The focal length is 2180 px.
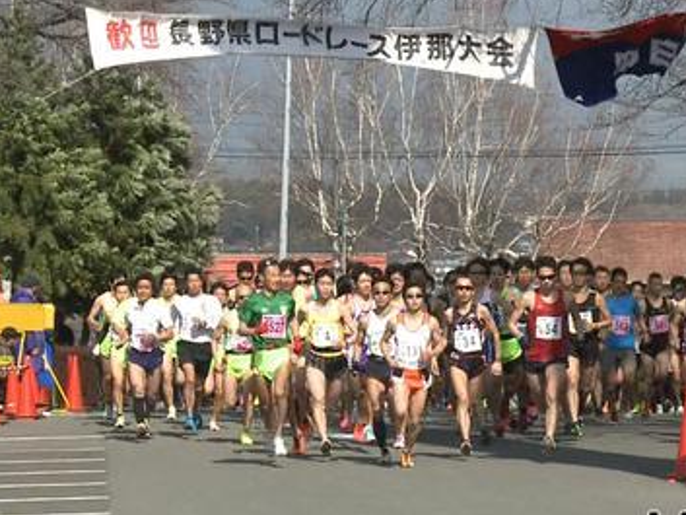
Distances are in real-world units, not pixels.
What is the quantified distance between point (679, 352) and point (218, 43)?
260 inches

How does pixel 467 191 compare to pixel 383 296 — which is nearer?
pixel 383 296

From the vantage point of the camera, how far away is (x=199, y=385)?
87.1ft

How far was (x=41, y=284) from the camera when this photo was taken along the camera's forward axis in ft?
132

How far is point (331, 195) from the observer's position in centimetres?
7451

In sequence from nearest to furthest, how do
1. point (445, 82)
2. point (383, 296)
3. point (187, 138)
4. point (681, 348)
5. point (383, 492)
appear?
point (383, 492), point (383, 296), point (681, 348), point (187, 138), point (445, 82)

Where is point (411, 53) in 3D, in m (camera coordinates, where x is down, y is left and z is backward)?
(-2.41, -0.80, -25.67)

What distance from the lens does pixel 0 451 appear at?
23.0 metres

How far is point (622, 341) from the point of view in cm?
2701

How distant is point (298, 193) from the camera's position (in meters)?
77.1

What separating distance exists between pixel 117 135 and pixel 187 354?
83.2 ft

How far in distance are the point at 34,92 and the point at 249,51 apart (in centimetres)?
1899

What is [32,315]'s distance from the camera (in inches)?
1207

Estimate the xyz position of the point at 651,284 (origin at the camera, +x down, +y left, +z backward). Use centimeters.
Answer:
(36, -408, -2866)

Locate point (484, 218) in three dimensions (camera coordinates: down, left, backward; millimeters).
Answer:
(-1287, -4699, -72059)

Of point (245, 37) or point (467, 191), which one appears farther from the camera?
point (467, 191)

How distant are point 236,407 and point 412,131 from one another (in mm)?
37927

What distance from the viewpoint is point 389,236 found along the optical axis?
79045 millimetres

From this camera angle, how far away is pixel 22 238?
42508 mm

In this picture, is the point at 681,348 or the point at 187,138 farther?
the point at 187,138

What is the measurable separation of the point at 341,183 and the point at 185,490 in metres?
52.1

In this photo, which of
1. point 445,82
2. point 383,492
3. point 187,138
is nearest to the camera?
point 383,492

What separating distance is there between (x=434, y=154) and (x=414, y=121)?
4.25 feet
